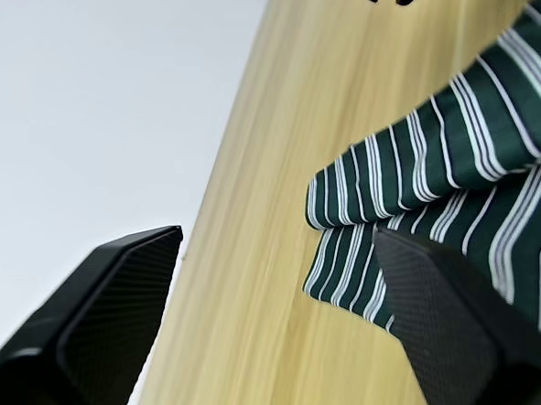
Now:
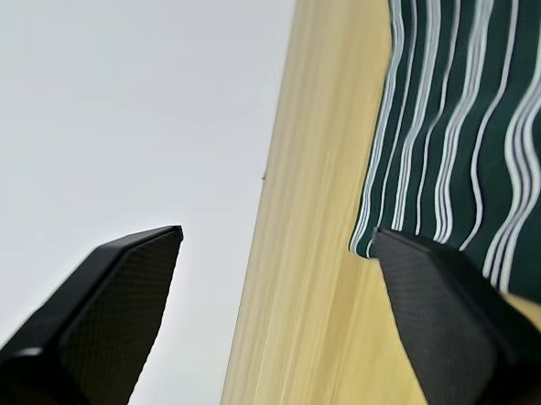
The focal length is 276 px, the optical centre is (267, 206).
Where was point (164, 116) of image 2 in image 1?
[78, 198]
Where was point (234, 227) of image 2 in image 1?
hidden
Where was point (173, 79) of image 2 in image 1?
[96, 163]
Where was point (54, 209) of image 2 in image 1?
out of view
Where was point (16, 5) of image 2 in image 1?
out of view
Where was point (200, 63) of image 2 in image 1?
[128, 153]
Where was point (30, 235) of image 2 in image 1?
out of view
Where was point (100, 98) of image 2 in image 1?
[1, 172]
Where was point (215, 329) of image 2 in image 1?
out of view
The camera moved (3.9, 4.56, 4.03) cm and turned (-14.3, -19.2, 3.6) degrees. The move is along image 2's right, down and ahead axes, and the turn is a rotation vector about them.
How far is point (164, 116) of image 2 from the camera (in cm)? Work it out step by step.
In image 1: (78, 198)
Lens distortion: small
Corrected for the turn = (78, 198) rotated by (14.3, 19.2, -3.6) degrees = (187, 141)
Parallax in y = 141 - 116 = 25 px
Pixels from centre = 141 - 206 = -65 px
Depth = (focal length · move down - pixels from centre · move ahead) / parallax = (276 · 4.56 - (-65) · 4.03) / 25 = (1258.56 - (-261.95)) / 25 = 1520.51 / 25 = 60.8 cm
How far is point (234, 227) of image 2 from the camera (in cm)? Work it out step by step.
In image 1: hidden, so can't triangulate
Depth by eye ≈ 67.7 cm
